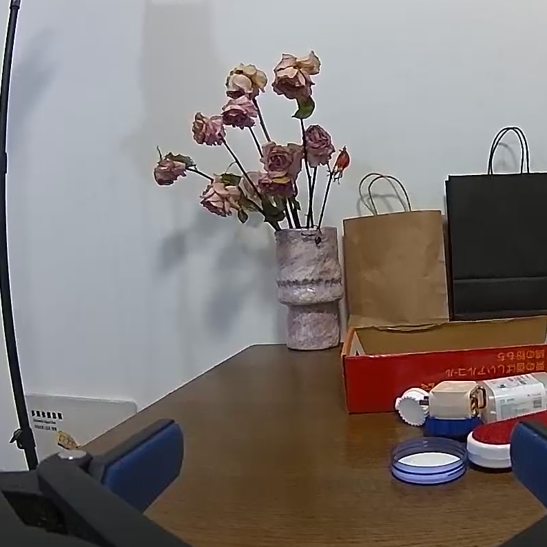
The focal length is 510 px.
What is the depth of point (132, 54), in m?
1.12
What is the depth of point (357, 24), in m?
1.03
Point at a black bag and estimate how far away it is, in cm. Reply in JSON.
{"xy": [513, 230], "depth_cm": 91.6}
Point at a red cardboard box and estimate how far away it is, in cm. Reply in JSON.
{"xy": [383, 360], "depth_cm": 58.6}
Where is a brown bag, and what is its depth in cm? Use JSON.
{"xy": [394, 255], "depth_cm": 100.4}
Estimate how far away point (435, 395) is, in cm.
48.7
